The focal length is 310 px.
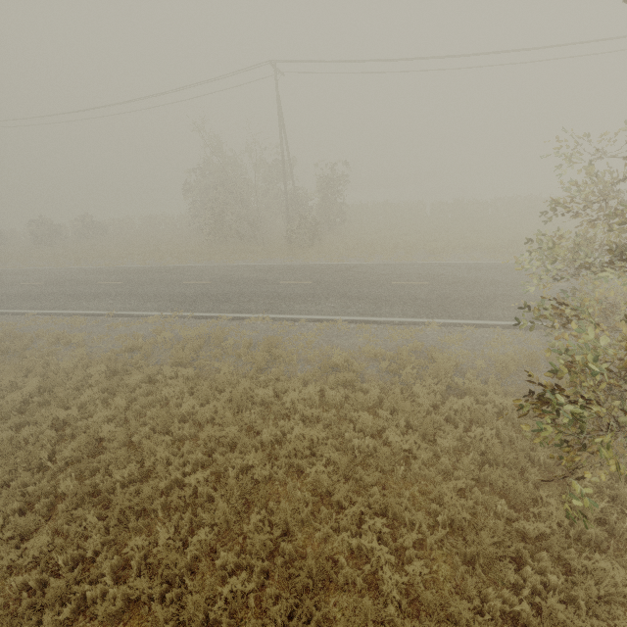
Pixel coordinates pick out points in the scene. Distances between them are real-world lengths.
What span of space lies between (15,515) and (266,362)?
683cm

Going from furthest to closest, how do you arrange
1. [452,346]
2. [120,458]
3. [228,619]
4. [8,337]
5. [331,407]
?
[8,337] > [452,346] > [331,407] > [120,458] > [228,619]

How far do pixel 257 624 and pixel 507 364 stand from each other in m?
8.34

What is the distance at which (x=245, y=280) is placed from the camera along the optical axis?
17.6 metres

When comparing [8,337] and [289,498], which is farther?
[8,337]

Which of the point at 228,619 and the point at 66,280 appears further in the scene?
the point at 66,280

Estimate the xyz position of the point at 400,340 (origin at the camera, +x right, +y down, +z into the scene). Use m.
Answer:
(3.18, 0.99, 11.52)

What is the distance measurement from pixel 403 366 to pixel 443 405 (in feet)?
5.47

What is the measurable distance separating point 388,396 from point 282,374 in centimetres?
338

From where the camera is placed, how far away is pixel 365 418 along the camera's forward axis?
770 centimetres

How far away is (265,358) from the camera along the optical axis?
1065 centimetres

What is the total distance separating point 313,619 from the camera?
4680 mm

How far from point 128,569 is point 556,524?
300 inches

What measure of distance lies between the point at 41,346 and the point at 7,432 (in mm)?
5645

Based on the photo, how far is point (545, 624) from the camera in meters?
4.15

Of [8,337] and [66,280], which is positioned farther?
[66,280]

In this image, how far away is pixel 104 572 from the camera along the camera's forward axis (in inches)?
218

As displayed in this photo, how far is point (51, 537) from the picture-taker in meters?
6.00

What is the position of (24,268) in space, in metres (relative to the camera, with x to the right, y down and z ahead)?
(-22.15, -3.42, 24.06)

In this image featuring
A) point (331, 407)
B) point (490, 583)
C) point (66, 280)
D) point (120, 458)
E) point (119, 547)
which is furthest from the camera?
point (66, 280)

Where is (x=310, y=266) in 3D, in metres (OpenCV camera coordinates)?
(-0.21, -2.85, 19.17)

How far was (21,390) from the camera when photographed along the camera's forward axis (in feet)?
33.9
